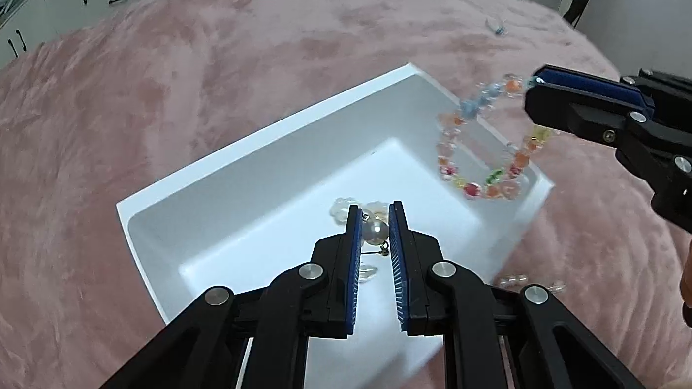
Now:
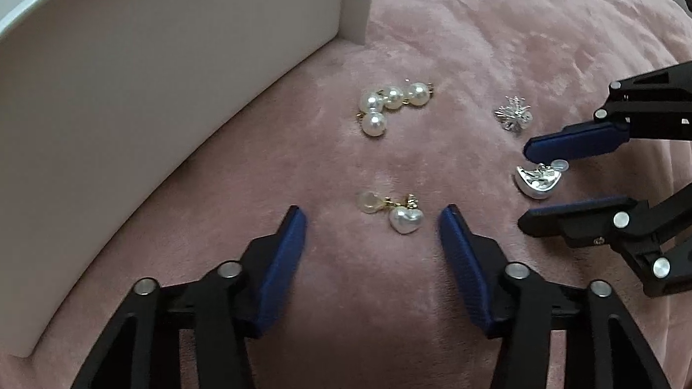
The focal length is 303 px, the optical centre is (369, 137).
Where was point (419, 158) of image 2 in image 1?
hidden
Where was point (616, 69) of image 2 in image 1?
[620, 259]
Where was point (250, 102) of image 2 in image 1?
hidden
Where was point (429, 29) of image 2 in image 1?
[531, 230]
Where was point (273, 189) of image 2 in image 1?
hidden
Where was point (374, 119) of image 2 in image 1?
hidden
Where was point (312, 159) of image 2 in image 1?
hidden
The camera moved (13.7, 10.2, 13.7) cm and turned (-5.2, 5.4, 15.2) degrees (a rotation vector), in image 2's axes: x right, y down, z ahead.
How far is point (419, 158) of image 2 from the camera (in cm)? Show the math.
Same point in image 1: hidden, so can't triangulate
Depth ≈ 13.4 cm
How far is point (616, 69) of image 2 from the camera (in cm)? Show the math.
Same point in image 1: (620, 259)
Lens distortion: too large to triangulate
Depth ≈ 18.1 cm
